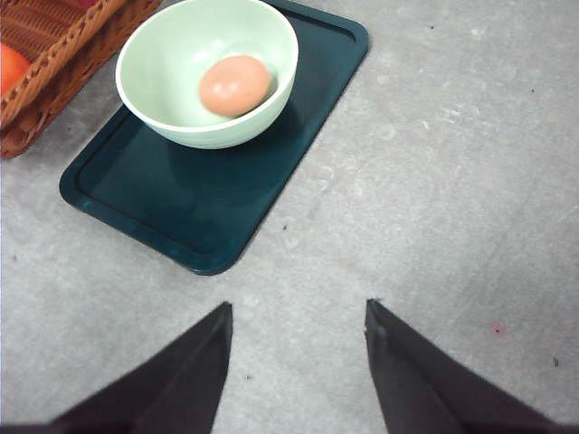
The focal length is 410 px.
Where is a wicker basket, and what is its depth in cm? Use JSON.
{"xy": [67, 40], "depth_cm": 31.3}
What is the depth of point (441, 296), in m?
0.28
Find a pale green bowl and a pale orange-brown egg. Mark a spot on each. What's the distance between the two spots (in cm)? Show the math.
Pale green bowl: pixel (167, 54), depth ≈ 33.5 cm
Pale orange-brown egg: pixel (233, 86), depth ≈ 31.1 cm
Gap in the image plane ≈ 6.6 cm
Depth gap = 33.5 − 31.1 = 2.4 cm
Straight-line distance = √(gap in the image plane² + depth gap²) = √(6.6² + 2.4²) = 7.0 cm
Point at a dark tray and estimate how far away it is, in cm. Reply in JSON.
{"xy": [194, 203], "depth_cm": 31.4}
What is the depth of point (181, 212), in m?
0.31
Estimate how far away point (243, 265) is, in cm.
29.5
